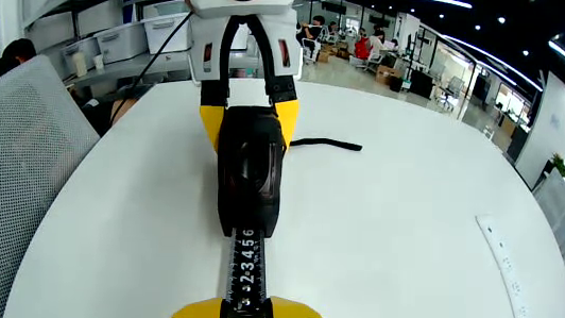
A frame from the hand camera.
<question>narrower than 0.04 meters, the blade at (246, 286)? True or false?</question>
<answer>True.</answer>
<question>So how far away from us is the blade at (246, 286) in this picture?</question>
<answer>12 centimeters.</answer>
